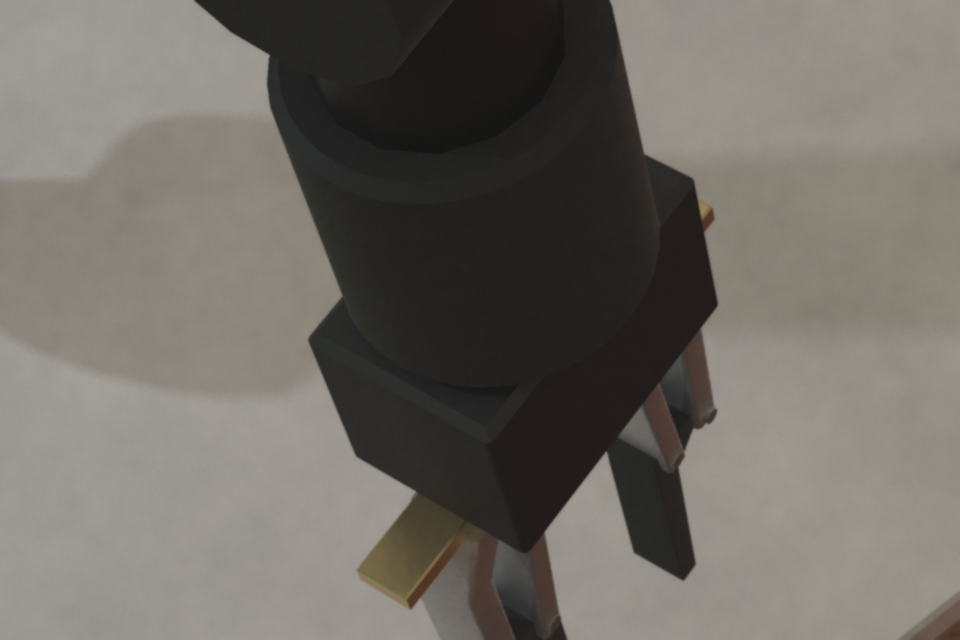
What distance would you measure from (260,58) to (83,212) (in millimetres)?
89

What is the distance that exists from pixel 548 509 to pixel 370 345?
58mm

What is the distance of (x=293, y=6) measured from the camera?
20.95 inches

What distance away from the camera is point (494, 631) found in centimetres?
72.1

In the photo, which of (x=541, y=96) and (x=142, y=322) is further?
(x=142, y=322)

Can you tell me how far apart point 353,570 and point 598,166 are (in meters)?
0.452

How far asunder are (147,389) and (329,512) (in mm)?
80

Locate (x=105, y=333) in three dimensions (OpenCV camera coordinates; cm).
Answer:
(-13.2, 0.5, 107.4)

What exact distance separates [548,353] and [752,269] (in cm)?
45.5

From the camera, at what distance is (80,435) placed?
1.056 metres

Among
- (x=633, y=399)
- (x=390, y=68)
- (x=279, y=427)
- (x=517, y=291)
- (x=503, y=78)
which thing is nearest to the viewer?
(x=390, y=68)

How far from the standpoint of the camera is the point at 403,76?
1.849 feet

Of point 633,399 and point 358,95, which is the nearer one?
point 358,95

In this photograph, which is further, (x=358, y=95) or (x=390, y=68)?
(x=358, y=95)

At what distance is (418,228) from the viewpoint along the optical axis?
58.9 centimetres

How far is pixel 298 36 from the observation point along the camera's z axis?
0.541 m

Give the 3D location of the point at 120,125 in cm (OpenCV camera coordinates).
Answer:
(-13.1, -7.1, 111.3)

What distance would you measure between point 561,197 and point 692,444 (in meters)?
0.463

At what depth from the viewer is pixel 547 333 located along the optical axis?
0.625 meters

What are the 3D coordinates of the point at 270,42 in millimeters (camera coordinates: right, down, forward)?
(-38, -50, 550)

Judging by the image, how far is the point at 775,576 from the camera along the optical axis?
1025 millimetres

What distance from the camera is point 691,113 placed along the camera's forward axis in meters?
1.108

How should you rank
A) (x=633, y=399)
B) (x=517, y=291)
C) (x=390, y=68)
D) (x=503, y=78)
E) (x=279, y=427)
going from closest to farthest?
(x=390, y=68), (x=503, y=78), (x=517, y=291), (x=633, y=399), (x=279, y=427)
